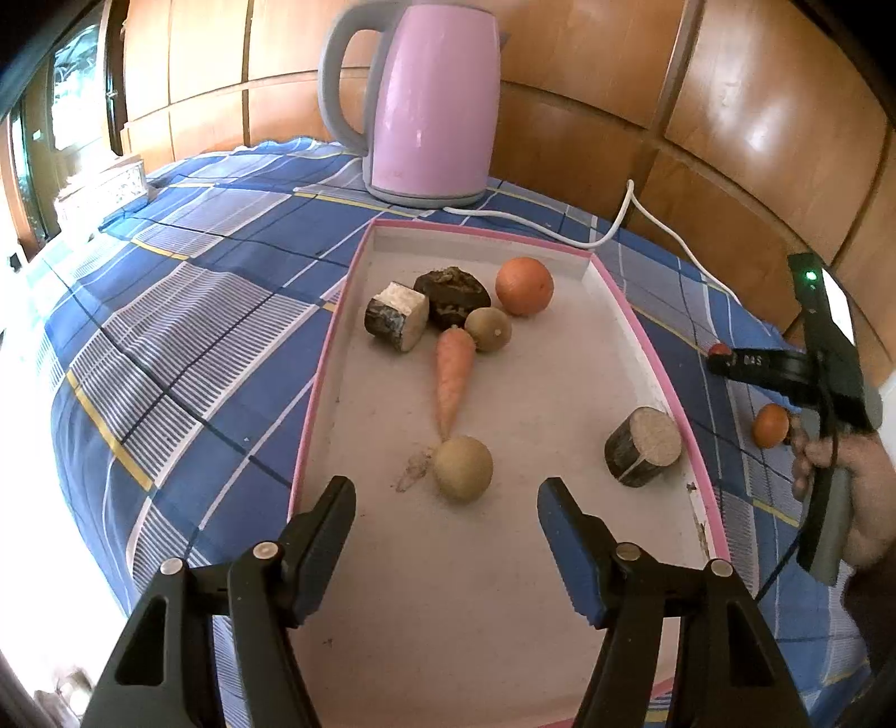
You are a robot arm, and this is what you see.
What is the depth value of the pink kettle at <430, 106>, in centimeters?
Roughly 24.1 centimeters.

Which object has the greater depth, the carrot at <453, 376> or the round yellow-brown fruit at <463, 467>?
The more distant is the carrot.

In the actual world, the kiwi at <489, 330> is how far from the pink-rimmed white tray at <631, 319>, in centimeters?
roughly 10.8 centimeters

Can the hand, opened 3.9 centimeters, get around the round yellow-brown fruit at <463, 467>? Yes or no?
Yes.

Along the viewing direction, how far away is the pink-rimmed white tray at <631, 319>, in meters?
It's roughly 0.207 meters from the lens.

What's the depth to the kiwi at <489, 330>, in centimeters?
It's 18.3 centimeters away.

